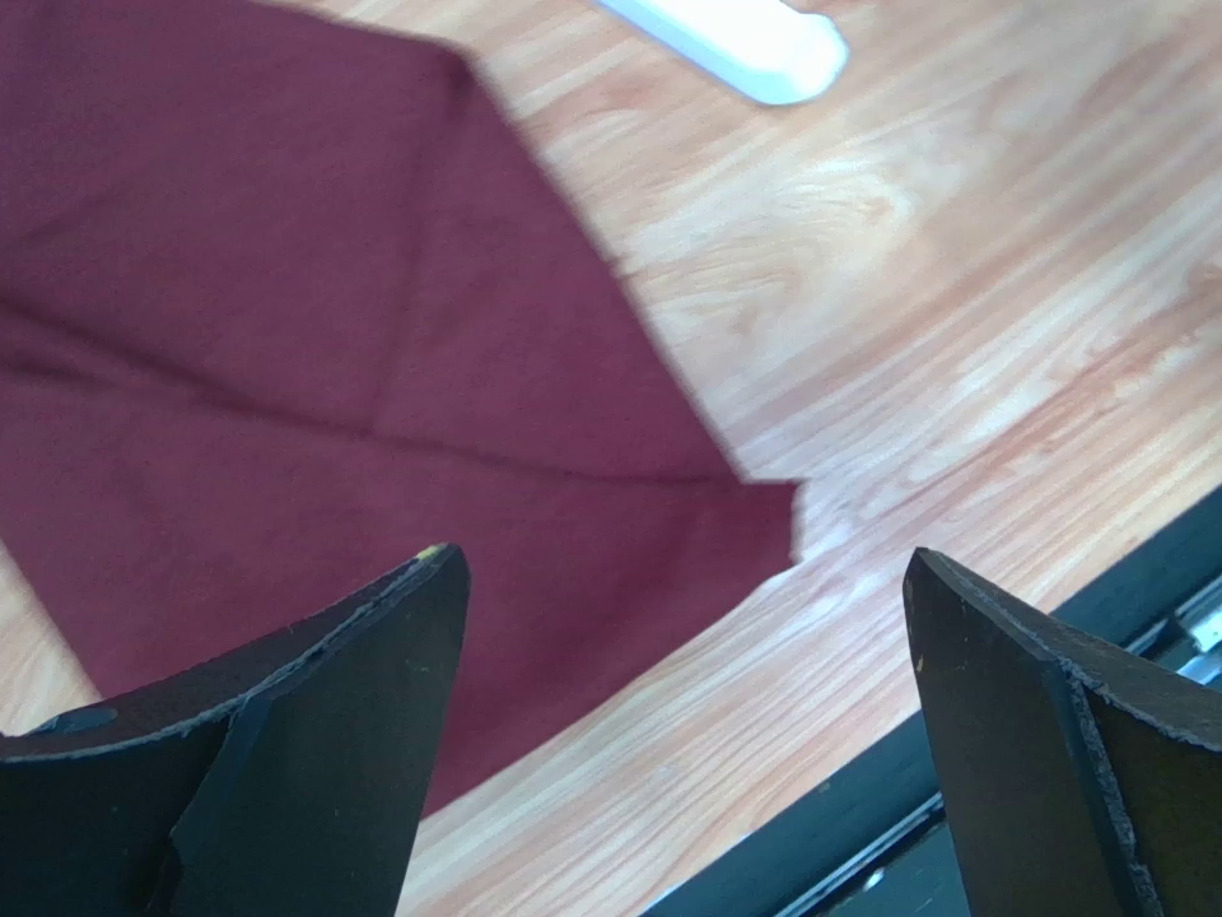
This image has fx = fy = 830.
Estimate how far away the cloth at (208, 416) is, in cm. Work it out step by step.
True size ≈ 23.1 cm
Edges: (17, 563), (535, 166)
Apparent size = √((535 − 17)² + (563 − 166)²) = 653 px
Depth = focal length × true size / apparent size = 830 × 23.1 / 653 = 29.4 cm
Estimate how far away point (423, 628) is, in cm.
12.5
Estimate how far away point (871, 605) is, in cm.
31.6
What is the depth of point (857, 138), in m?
0.332
